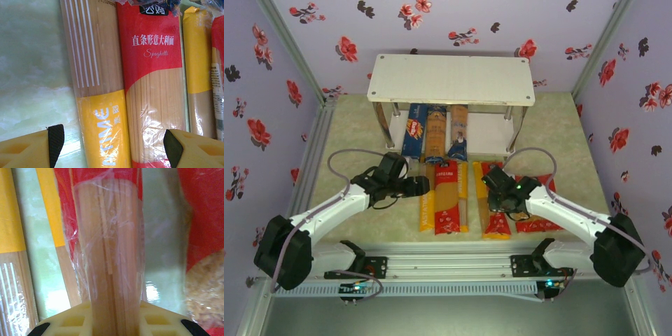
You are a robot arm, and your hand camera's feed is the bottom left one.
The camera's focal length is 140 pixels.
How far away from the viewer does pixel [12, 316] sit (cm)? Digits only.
14.8

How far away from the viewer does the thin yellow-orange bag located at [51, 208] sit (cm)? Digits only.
14.2

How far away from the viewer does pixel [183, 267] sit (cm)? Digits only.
14.4

